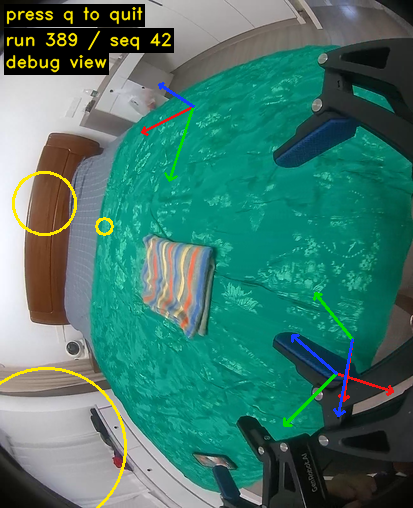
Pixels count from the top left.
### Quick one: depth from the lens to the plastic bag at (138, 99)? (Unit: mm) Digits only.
1181

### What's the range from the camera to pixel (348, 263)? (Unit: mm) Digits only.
229

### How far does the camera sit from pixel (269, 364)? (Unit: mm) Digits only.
293

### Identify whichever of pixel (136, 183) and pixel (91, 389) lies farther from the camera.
pixel (91, 389)

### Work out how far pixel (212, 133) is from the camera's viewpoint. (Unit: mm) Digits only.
418

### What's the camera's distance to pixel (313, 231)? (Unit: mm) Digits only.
263

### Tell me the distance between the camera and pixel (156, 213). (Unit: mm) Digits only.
541

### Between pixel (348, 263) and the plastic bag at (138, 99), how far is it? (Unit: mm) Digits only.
1826

